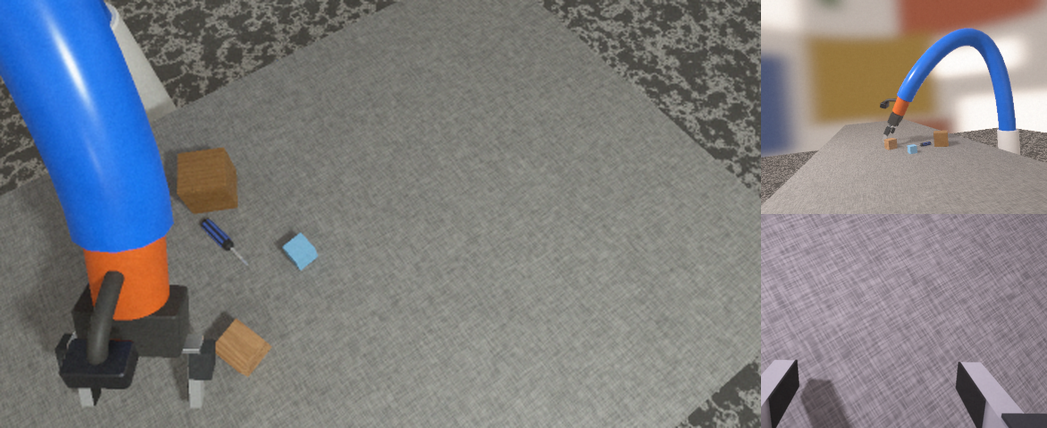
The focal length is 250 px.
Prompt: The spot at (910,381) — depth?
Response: The camera is 6.9 inches from the spot at (910,381).

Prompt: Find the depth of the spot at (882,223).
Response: It's about 7.9 inches away.

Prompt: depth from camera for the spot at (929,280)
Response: About 7.9 inches from the camera.

